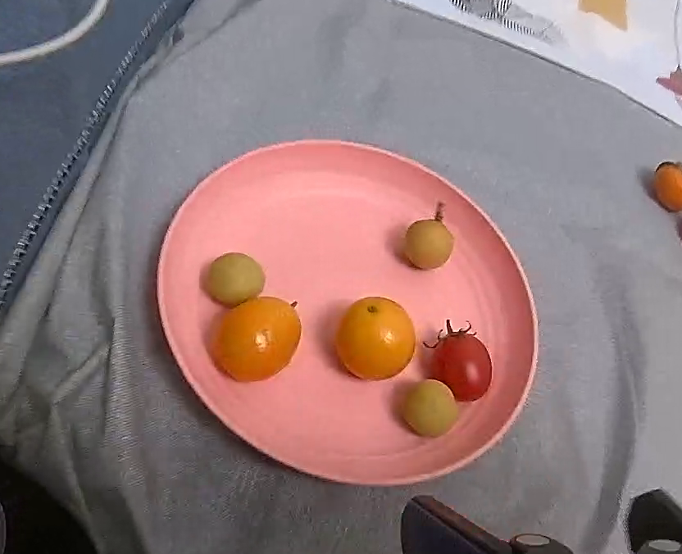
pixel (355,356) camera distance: 0.285m
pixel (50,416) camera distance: 0.241m
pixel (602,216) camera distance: 0.425m
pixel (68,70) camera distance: 0.267m
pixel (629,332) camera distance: 0.366m
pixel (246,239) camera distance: 0.323m
